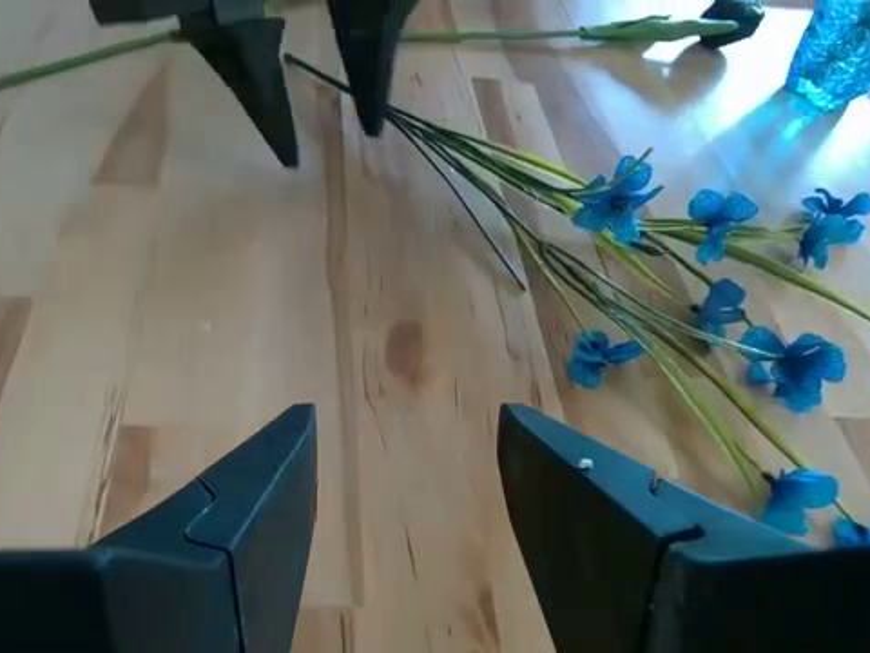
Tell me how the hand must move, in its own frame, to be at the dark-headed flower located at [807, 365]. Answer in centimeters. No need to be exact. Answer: Move 18 cm to the right, 5 cm down and 14 cm forward.
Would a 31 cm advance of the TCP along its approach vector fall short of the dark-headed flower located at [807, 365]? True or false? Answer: false
